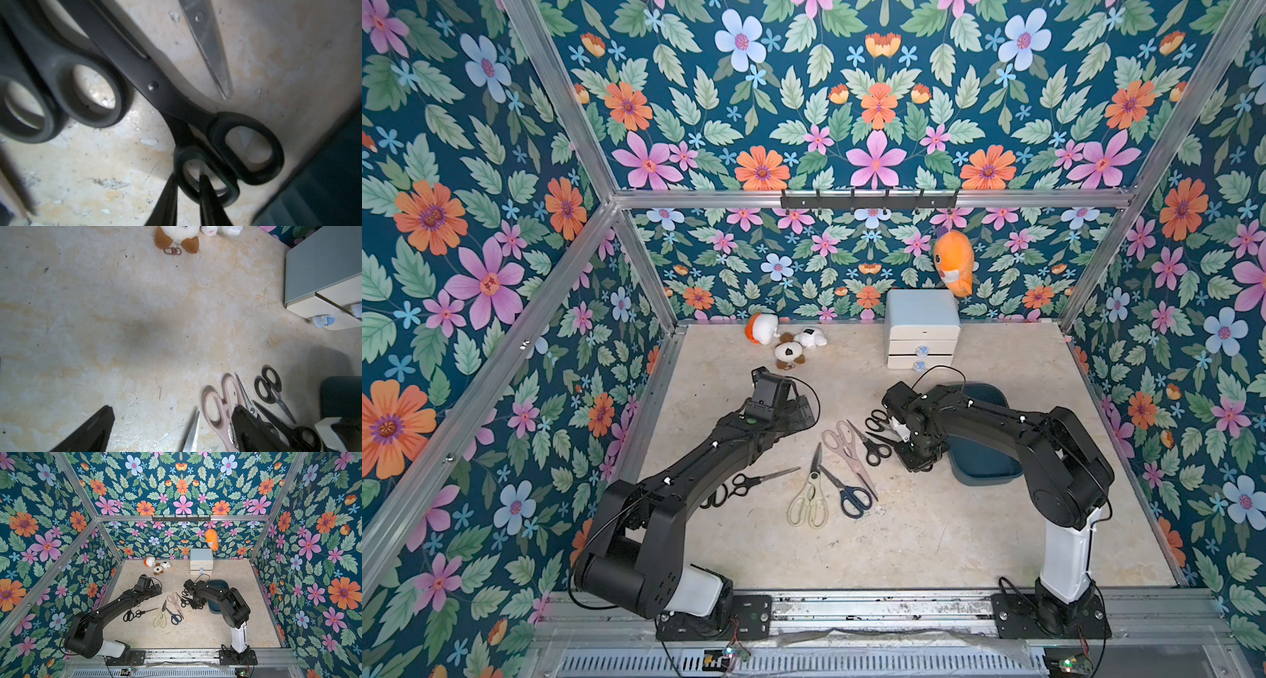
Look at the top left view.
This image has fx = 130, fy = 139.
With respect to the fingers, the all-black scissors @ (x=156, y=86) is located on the left.
